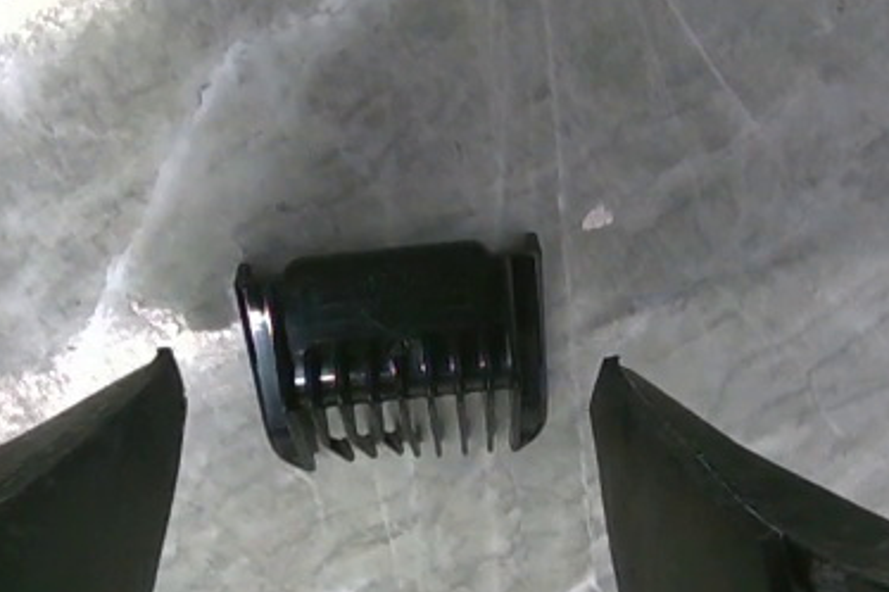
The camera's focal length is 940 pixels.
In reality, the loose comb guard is 4.9 cm wide.
